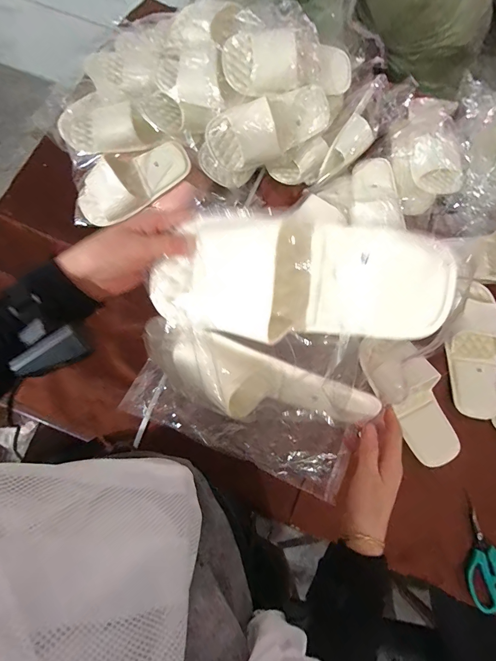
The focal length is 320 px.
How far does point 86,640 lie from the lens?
0.159 meters

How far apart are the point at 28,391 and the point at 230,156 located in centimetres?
57.2

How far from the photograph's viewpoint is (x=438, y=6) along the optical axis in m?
1.301

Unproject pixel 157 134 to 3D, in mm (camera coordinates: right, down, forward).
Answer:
(-170, -370, 614)

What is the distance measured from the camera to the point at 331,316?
295 millimetres

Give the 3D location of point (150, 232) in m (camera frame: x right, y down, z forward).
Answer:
(-0.093, -0.094, 0.311)

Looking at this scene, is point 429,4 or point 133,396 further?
point 429,4

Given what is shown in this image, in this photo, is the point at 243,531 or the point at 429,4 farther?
the point at 429,4

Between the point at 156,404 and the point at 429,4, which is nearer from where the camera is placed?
the point at 156,404

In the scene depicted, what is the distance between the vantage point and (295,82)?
583mm

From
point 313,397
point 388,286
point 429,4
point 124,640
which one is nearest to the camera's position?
point 124,640

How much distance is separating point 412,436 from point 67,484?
21.63 inches

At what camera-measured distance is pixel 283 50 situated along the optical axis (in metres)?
0.553

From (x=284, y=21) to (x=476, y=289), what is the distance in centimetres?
60.3

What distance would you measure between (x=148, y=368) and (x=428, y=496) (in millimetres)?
520

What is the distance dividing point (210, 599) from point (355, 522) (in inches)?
6.48

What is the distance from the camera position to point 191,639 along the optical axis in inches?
8.40

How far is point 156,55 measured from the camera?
636 millimetres

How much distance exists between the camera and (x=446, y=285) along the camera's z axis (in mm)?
267

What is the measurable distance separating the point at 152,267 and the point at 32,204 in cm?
59.0

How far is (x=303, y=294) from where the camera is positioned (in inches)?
11.89

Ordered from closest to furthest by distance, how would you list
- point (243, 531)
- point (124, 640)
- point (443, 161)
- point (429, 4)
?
point (124, 640), point (243, 531), point (443, 161), point (429, 4)

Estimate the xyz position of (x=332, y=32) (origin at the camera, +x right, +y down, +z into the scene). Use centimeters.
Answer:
(17.3, -61.2, 66.7)
